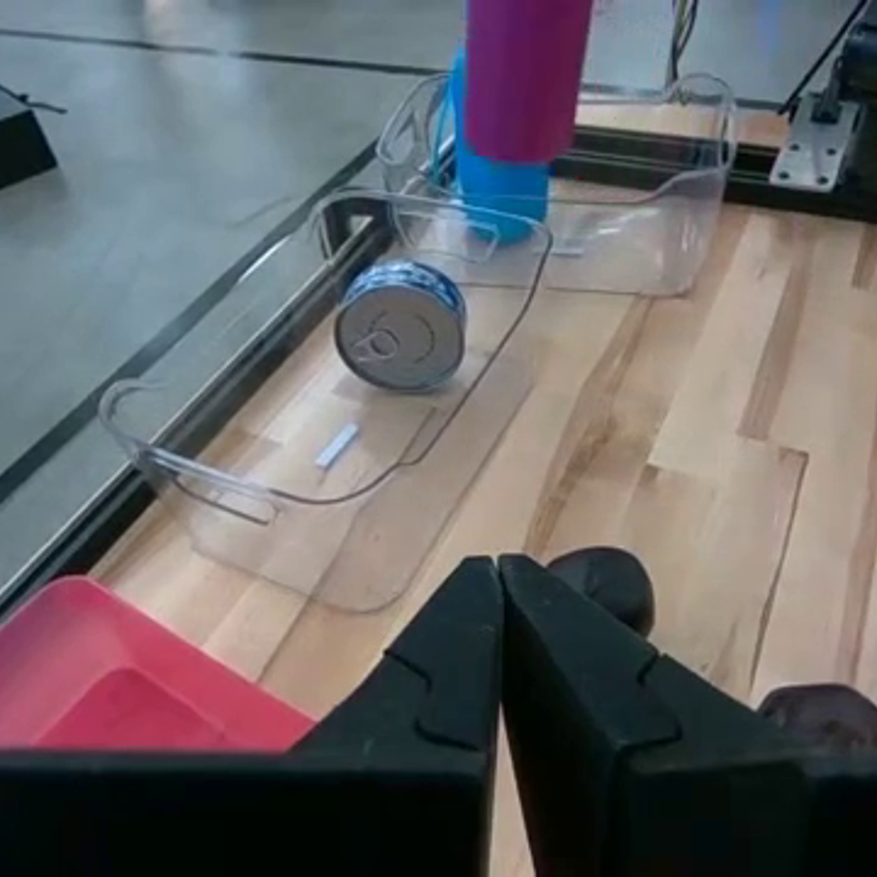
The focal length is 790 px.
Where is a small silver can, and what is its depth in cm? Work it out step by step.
Position in the image: (403, 330)
Edge pixels: (334, 325), (466, 325)
Size in the image = 466 - 334 = 132 px
Real size ≈ 8.6 cm
Distance = focal length * real size / size in the image = 790 * 8.6 / 132 = 51.5 cm
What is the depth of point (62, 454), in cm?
180.3
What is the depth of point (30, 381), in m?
2.013
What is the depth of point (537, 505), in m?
0.468
